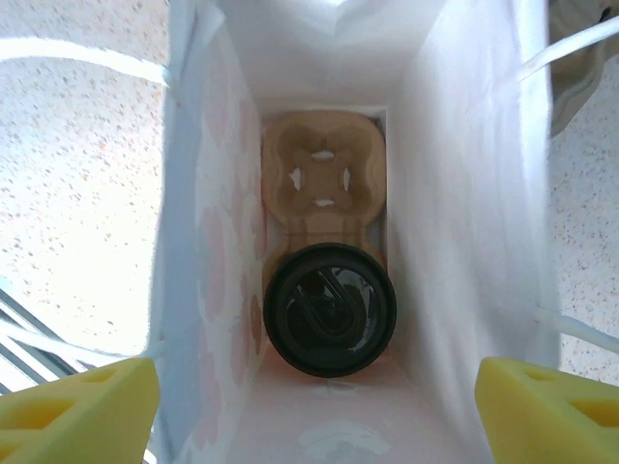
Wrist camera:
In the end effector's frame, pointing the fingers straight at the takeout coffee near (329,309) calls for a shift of 1.0 cm right and 7.9 cm down.
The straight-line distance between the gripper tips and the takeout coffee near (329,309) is 15.2 cm.
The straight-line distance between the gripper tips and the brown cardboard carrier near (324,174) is 28.8 cm.
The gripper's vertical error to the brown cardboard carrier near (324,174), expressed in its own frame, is 3.6 cm down.
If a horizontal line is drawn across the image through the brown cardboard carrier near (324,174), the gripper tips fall below it.
